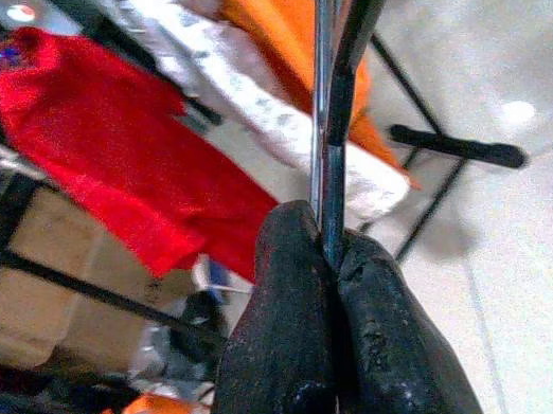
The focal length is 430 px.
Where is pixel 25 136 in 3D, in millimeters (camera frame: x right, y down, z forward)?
(-294, -83, 508)

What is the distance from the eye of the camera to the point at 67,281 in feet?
2.317

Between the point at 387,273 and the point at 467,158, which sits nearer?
the point at 387,273

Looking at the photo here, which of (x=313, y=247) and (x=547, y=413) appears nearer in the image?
(x=313, y=247)

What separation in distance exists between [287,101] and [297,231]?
50.4 cm

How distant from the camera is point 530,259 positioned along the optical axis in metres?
0.791

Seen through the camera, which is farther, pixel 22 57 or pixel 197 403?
pixel 197 403

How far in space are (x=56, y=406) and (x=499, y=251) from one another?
1099mm

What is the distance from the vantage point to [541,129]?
0.893 m

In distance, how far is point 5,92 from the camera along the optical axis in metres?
0.522

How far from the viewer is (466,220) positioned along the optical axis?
91.3 centimetres

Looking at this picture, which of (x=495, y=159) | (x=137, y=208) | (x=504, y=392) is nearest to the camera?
(x=137, y=208)

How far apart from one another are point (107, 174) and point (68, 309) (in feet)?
2.433

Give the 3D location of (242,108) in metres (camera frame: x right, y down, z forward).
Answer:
(-0.043, -0.123, 0.536)

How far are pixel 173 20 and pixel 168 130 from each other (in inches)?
9.89

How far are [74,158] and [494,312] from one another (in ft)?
2.475

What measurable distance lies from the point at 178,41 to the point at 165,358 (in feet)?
3.016

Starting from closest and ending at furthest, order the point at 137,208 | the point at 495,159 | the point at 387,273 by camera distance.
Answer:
the point at 387,273
the point at 137,208
the point at 495,159

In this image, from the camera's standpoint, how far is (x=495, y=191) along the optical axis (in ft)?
2.953

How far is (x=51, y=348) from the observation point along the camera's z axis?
3.554ft

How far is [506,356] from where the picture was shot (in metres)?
0.743

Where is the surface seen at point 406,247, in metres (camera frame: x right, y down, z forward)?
(0.296, 0.092, 0.969)

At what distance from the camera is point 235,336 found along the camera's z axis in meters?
0.064
